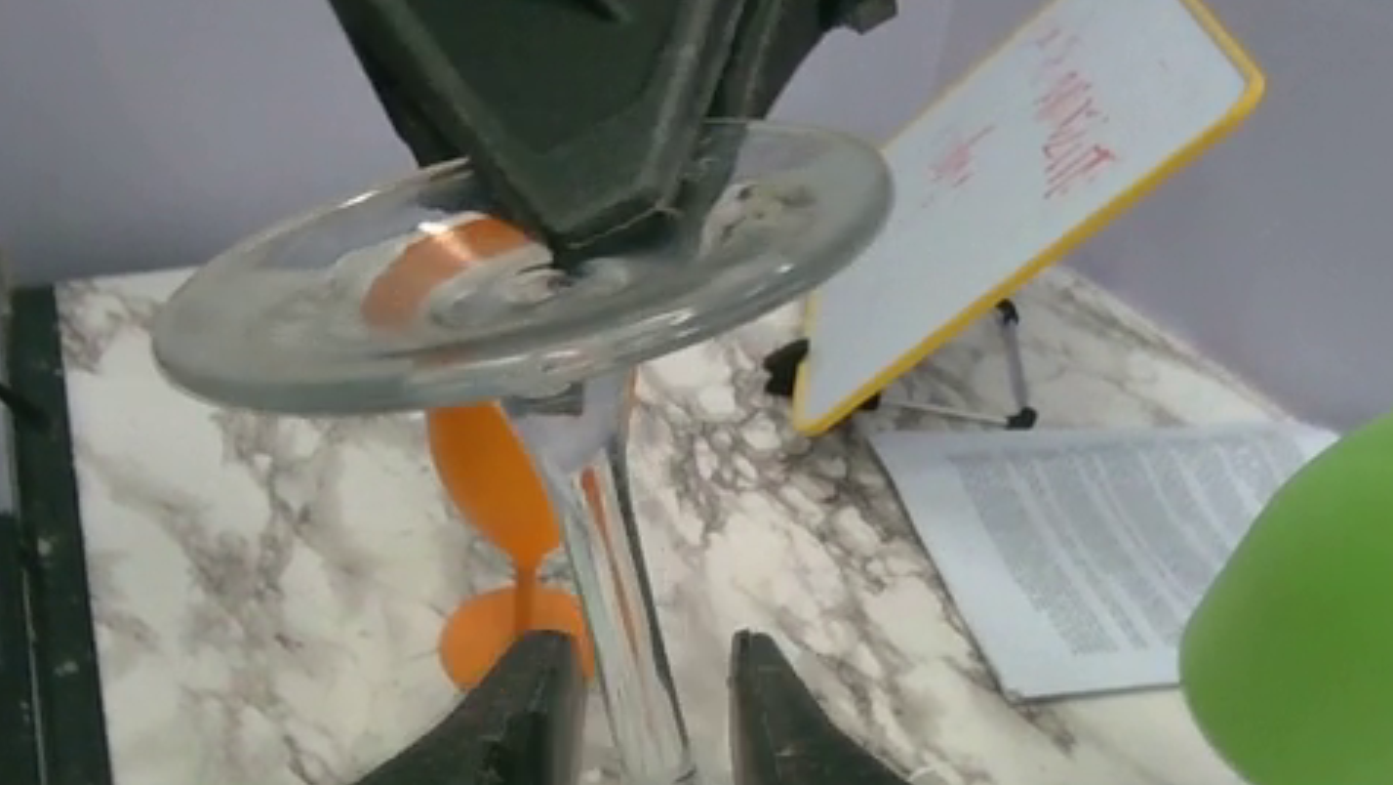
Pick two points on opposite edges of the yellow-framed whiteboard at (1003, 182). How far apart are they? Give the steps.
Real span ≈ 27.7 cm
Edge pixels: (807, 353), (1208, 6)
Span in pixels = √((1208 − 807)² + (353 − 6)²) = 530 px
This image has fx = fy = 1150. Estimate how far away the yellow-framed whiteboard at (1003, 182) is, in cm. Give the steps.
Distance = focal length × real span / span in pixels = 1150 × 27.7 / 530 = 60.1 cm
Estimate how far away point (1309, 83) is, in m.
0.700
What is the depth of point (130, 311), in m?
0.712
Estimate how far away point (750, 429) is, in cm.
68.0
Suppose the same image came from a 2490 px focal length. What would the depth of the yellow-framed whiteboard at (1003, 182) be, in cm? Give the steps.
Distance = focal length × real span / span in pixels = 2490 × 27.7 / 530 = 130.1 cm
